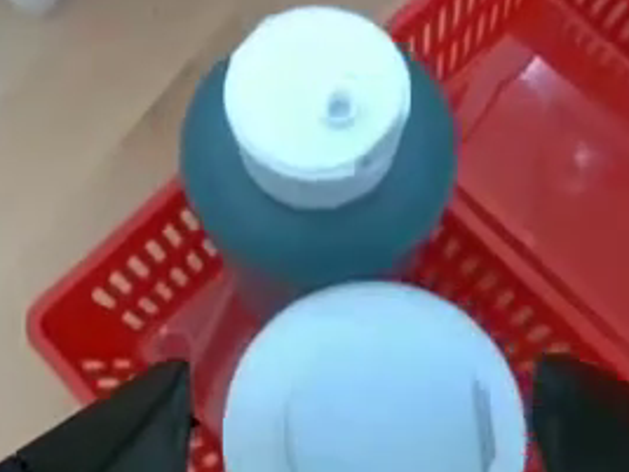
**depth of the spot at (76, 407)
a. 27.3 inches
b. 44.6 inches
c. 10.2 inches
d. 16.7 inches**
c

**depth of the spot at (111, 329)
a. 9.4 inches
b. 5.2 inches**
a

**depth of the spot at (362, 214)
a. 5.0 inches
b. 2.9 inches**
a

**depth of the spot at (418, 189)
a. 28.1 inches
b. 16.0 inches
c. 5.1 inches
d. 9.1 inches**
c

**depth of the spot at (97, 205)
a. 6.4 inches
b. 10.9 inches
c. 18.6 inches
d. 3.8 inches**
b

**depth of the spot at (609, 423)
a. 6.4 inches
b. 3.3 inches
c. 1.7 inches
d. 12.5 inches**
b

